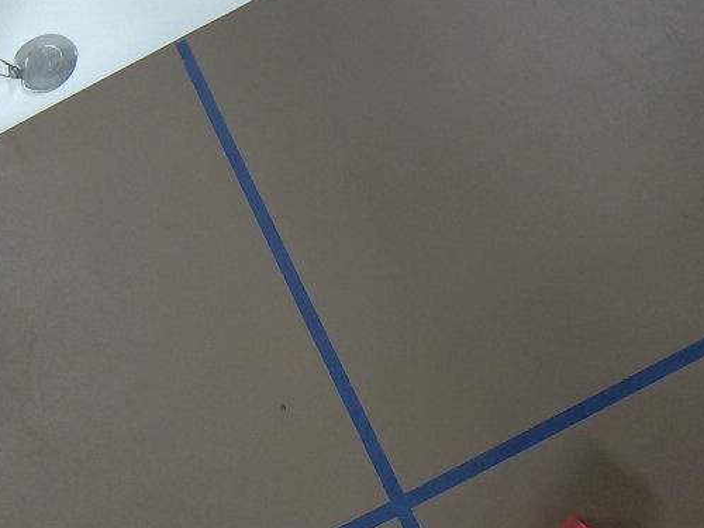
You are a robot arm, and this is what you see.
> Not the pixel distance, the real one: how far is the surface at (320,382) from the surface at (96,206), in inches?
Around 9.0 in, point to point.
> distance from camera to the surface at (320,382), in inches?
That's 17.7 in.
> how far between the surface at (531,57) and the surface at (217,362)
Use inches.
Roughly 12.7 in in a straight line.
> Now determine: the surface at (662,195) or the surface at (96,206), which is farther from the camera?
The surface at (96,206) is more distant.
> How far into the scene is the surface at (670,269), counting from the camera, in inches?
It's roughly 16.9 in from the lens.
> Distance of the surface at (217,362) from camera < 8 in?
No
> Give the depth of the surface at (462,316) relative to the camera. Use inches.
It's roughly 17.5 in from the lens.
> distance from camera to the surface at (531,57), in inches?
19.2 in, roughly.
